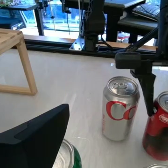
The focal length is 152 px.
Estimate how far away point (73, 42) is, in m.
0.672
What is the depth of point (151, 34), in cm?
54.1
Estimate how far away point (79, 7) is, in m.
0.880
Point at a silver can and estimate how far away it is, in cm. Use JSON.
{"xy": [120, 109], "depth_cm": 24.9}
